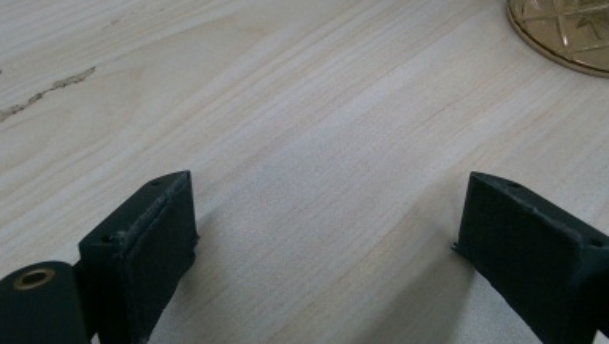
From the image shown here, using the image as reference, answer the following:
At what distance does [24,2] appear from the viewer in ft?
0.513

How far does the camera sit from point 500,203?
3.17 inches

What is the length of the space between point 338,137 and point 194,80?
0.208ft

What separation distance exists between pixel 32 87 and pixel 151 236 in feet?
0.371

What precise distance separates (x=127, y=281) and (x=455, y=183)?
107 millimetres

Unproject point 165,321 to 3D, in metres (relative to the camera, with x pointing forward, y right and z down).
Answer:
(0.101, -0.041, 0.044)

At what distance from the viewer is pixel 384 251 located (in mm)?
112

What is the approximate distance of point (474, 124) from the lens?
0.134 m

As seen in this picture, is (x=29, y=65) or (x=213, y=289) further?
(x=29, y=65)

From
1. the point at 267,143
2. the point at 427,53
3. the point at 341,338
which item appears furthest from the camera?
the point at 427,53

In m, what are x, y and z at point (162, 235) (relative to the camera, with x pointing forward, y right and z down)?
(0.075, -0.031, 0.014)

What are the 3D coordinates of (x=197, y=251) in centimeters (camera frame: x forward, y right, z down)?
(11.0, -3.5, 2.5)

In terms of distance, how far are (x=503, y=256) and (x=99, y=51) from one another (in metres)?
0.165

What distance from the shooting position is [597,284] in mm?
63

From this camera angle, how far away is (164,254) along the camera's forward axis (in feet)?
0.249

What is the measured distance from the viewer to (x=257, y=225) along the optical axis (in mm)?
114

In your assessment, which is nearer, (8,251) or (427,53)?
(8,251)

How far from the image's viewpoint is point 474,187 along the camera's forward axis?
0.089 meters

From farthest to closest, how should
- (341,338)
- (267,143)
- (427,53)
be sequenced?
(427,53) > (267,143) > (341,338)

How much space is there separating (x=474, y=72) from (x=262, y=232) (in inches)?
4.33

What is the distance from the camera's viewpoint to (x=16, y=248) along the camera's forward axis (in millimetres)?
109

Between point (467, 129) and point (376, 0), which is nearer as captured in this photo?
point (467, 129)

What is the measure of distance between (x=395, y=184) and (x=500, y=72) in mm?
72
